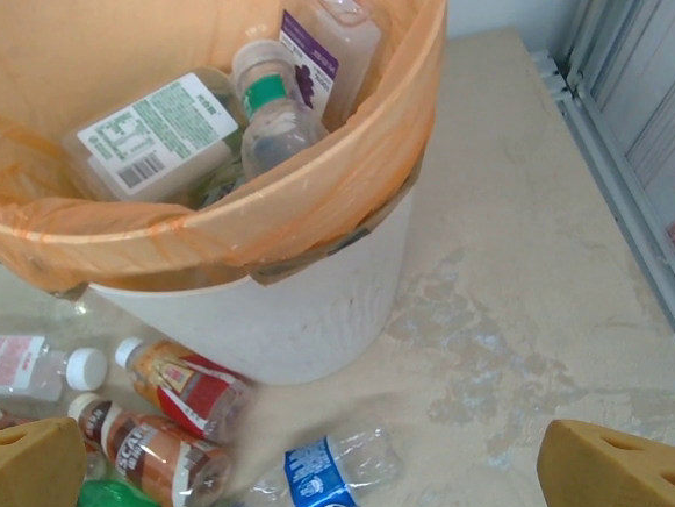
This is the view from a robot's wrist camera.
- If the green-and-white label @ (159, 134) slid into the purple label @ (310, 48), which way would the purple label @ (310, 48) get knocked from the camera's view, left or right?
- Right
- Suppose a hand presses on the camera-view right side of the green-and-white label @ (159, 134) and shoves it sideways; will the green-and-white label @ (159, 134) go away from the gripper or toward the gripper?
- Away from the gripper
